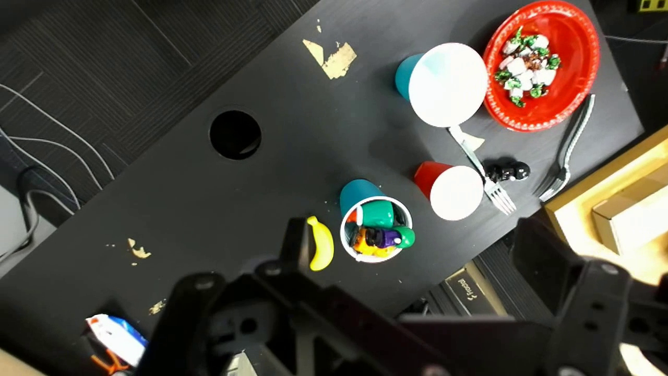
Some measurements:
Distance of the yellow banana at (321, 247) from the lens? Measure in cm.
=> 62.7 cm.
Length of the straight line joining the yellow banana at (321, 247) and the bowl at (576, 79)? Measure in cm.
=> 46.8 cm.
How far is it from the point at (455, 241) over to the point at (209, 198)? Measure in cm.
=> 43.2 cm.
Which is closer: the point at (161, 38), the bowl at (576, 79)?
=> The bowl at (576, 79).
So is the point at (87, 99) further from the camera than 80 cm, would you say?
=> Yes.
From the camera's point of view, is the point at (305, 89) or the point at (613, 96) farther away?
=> The point at (613, 96).
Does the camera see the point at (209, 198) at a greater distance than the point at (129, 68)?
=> No.
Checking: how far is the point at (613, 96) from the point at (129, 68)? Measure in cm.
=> 123.0 cm.
